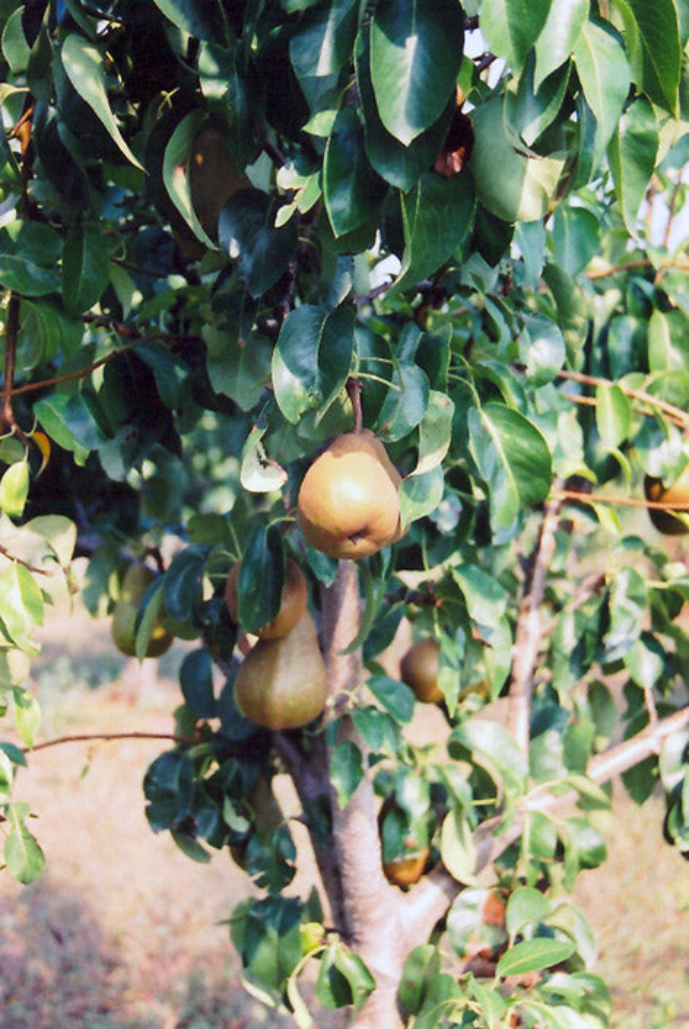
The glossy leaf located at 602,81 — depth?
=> 32 inches
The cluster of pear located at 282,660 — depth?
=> 50 inches
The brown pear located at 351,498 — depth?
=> 37 inches
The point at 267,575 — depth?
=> 46 inches
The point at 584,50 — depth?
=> 32 inches
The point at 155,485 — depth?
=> 57 inches
